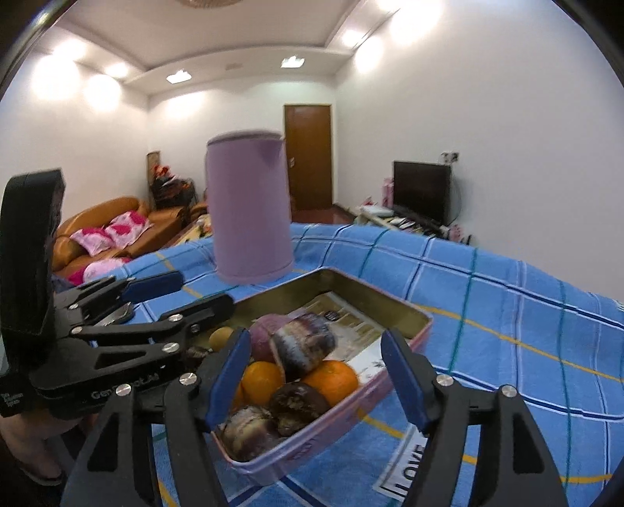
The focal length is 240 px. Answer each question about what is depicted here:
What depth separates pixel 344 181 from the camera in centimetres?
383.8

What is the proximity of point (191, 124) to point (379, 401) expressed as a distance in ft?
15.343

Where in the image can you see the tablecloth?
[546,312]

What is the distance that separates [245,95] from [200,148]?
1241 millimetres

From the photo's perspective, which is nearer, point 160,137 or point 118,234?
point 118,234

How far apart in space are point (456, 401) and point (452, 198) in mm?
1851

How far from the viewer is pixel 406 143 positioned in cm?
195.9

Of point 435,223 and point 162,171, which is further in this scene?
point 162,171

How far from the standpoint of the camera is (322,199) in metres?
4.330

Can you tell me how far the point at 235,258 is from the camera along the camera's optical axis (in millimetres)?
348

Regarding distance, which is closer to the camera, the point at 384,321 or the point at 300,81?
the point at 384,321

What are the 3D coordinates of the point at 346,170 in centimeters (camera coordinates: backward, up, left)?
(-361.7, 159.1, -51.1)

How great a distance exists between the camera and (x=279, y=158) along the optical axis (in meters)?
0.316

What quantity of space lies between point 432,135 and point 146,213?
11.813 ft

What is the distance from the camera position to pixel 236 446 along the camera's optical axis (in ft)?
0.356

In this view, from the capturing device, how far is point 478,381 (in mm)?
168

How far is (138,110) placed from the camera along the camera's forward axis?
2.627 metres

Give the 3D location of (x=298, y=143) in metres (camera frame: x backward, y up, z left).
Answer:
(-3.834, 2.228, 0.302)
